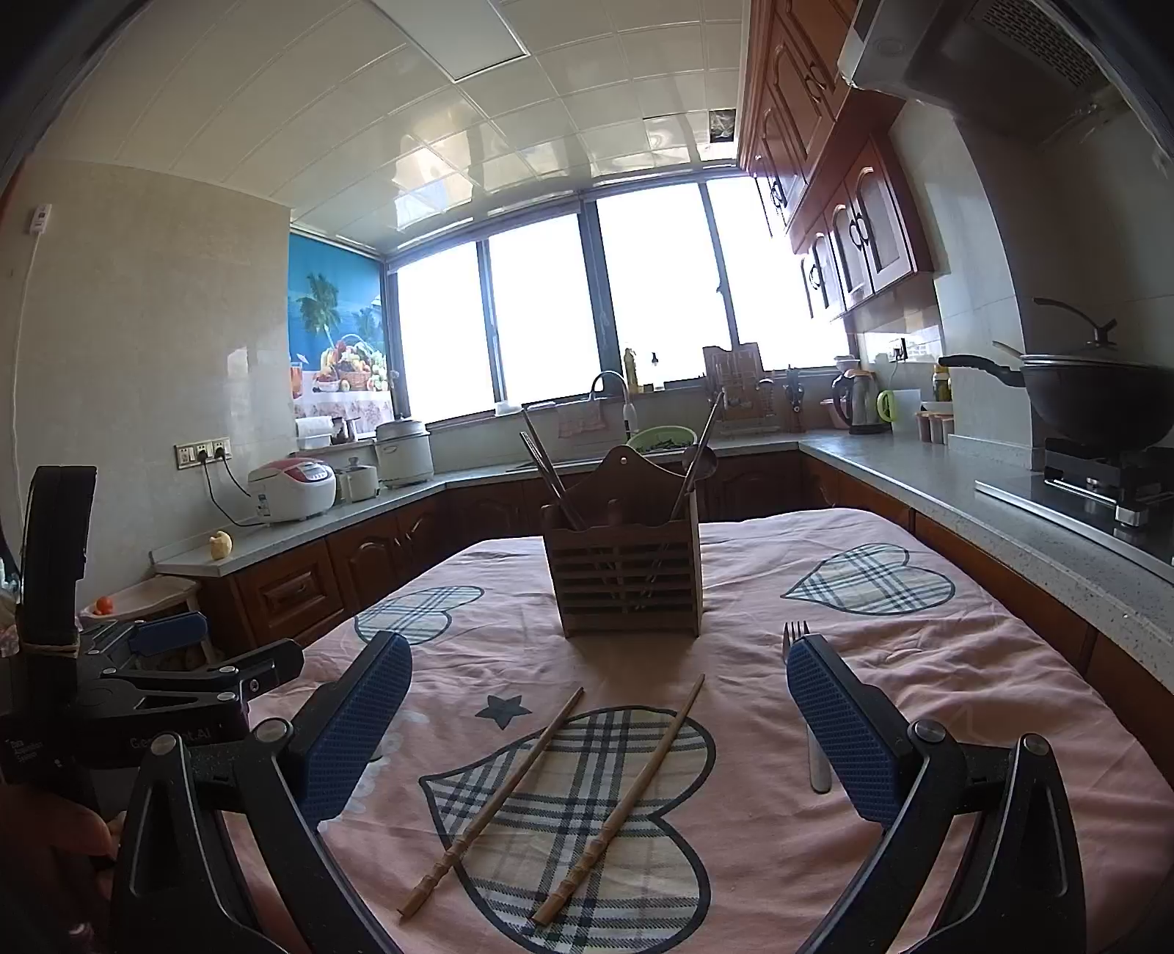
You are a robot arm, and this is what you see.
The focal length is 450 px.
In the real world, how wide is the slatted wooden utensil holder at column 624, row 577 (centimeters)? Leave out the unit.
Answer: 15.0
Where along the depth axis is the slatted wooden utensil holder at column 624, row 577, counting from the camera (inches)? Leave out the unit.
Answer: 16.9
